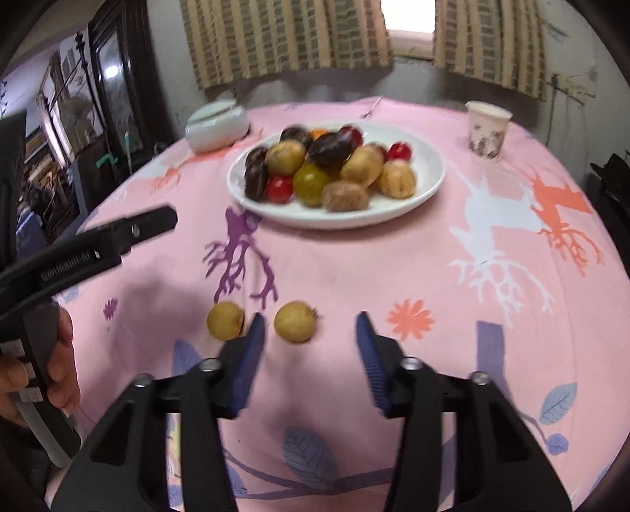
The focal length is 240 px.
Measuring x from the photo's centre, increasing to the left, is the paper cup's horizontal error positive or negative? Return JSON.
=> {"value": "negative"}
Suppose you skip the fruit at [294, 322] except when it is nearer the camera than the paper cup. Do you skip the fruit at [294, 322]? Return JSON.
=> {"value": "no"}
Which would a lidar pulse from the camera bounce back from later: the fruit at [294, 322] or the paper cup? Return JSON.
=> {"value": "the paper cup"}
Which edge should a side-to-side scan start from, right or left, if the fruit at [294, 322] is meant to come after the paper cup? Return JSON.
=> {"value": "right"}
Which is nearer to bumping into the bottom border of the picture: the fruit at [294, 322] or the paper cup? Return JSON.
=> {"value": "the fruit"}
